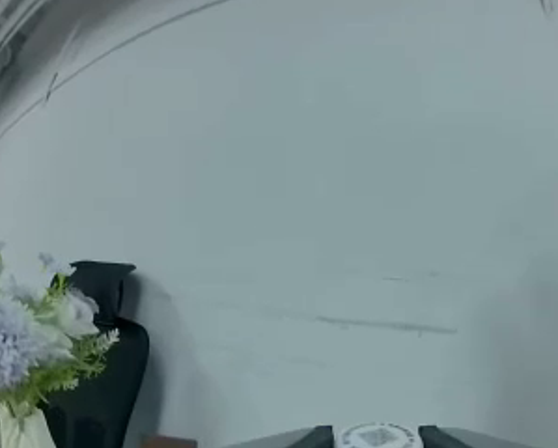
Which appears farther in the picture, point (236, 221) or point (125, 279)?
point (125, 279)

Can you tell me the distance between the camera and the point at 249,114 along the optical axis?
81.1 cm

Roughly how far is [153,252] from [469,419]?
91.8 centimetres

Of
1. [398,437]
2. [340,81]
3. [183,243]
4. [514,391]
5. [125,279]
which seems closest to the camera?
[398,437]

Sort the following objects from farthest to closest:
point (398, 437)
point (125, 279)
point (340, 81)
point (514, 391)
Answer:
point (125, 279) > point (340, 81) > point (514, 391) > point (398, 437)

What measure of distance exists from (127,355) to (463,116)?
3.160 ft

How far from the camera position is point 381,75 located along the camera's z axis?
2.193 feet

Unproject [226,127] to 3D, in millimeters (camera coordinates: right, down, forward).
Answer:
(-151, -270, 835)

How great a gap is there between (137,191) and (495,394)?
44.78 inches

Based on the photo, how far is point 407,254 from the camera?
524mm

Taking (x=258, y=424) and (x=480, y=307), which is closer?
(x=480, y=307)

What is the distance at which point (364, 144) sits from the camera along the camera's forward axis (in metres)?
0.634

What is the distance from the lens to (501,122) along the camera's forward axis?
0.509 m

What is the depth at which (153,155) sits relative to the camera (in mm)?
957

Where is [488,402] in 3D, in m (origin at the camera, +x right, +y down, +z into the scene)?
(0.393, 0.343, 0.371)

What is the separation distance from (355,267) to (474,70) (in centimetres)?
57.8

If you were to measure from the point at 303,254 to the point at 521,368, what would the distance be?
52.9 centimetres

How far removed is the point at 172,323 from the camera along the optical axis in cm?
76.1

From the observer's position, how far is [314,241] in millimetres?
624

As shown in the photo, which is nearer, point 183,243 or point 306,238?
point 306,238

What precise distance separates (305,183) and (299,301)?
10.64 inches

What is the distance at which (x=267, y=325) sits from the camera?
2.056ft

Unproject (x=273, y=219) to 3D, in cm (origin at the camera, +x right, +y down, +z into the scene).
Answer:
(-1.3, -1.1, 68.7)
